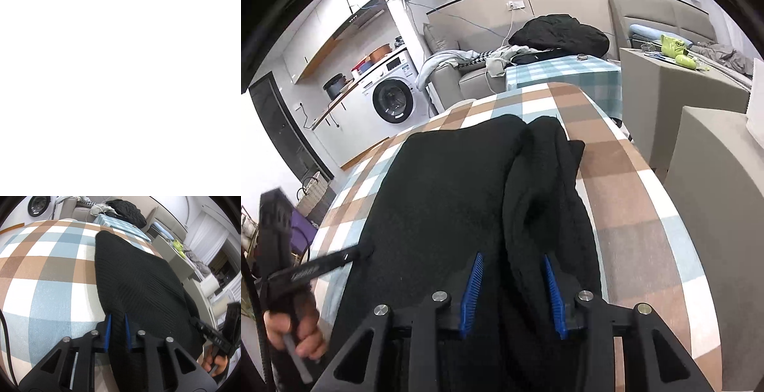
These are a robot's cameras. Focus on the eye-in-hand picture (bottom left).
Q: Which object has the greater depth, the checked tablecloth @ (45,268) or pixel (84,254)?
1) the checked tablecloth @ (45,268)
2) pixel (84,254)
A: 2
Q: Which object has the greater depth, pixel (163,218) or the black knit garment @ (135,280)?
1) the black knit garment @ (135,280)
2) pixel (163,218)
A: 2
Q: Which object has the greater depth, pixel (94,241) or pixel (80,280)?
1) pixel (80,280)
2) pixel (94,241)
A: 2
Q: Which object has the greater depth, pixel (141,277) or pixel (184,263)?
1) pixel (141,277)
2) pixel (184,263)
A: 2
Q: Next, the distance between the black knit garment @ (135,280) and the checked tablecloth @ (45,268).
1) 18.9 cm
2) 5.8 cm
3) 34.1 cm
4) 10.4 cm
A: 1
Q: Camera-to-pixel (118,215) range?
1) 114.6 cm
2) 243.5 cm
A: 1
Q: How far apart, point to point, are pixel (163,218) and pixel (94,241)?
1) 140.7 cm
2) 215.6 cm
3) 505.8 cm
4) 330.2 cm
A: 4
